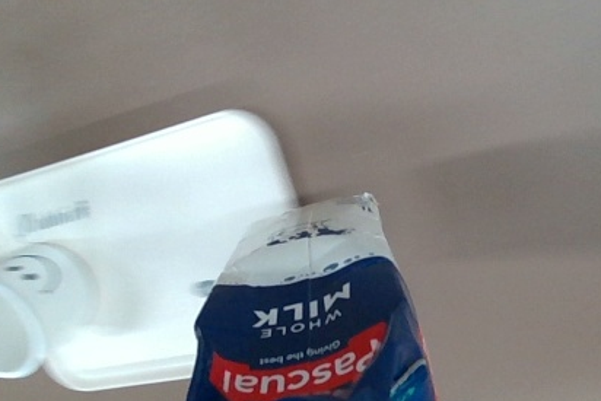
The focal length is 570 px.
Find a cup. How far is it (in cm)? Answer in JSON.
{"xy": [3, 312], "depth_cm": 44.4}
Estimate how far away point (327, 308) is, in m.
0.155
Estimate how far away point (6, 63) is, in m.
0.449
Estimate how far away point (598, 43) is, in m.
0.353
